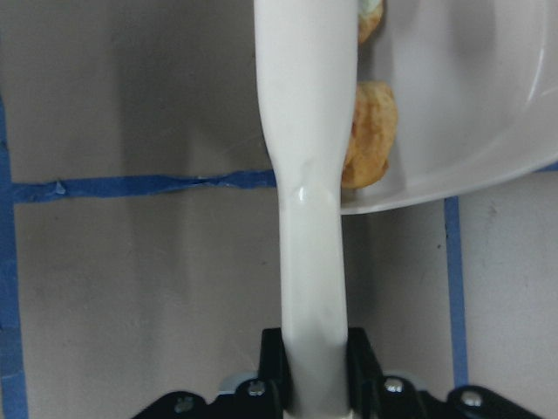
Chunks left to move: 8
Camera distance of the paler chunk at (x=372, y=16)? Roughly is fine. Around 8 inches.
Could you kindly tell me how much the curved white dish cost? I'm sorry, but I can't tell the price of the dish from the photo.
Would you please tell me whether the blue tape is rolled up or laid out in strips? The blue tape is laid out in strips on the surface.
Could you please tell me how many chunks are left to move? There are 8 chunks left to move.
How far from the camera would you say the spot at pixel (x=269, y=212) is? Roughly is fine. Around 9 inches.
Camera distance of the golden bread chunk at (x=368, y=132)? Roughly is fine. Around 8 inches.
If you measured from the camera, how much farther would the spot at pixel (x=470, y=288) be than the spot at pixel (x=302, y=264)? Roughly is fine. Around 4 inches.
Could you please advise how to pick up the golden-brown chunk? Gently, without squeezing it
